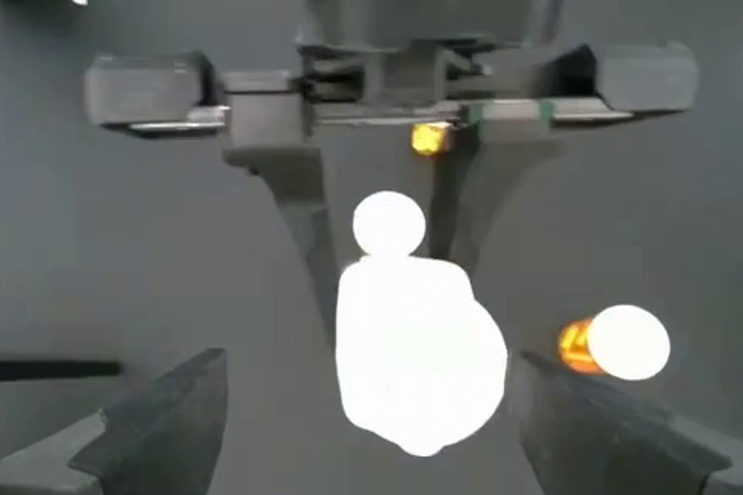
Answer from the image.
How far do the arm's fingertips sit from the white cap at 628,333? 270 millimeters
